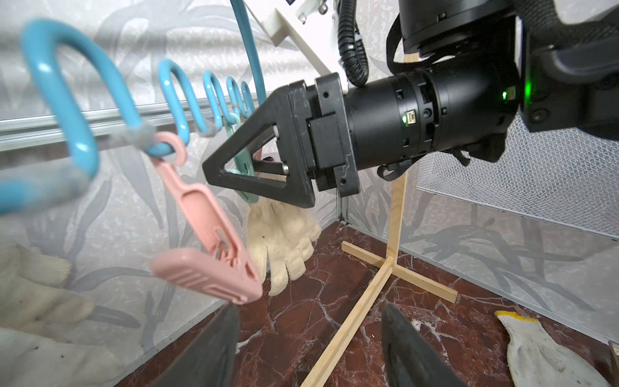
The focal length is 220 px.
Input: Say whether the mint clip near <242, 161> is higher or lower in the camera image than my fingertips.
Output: higher
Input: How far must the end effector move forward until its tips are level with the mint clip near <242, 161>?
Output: 0.097 m
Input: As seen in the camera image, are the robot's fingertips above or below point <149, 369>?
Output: above
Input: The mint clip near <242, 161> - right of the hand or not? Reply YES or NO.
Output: NO
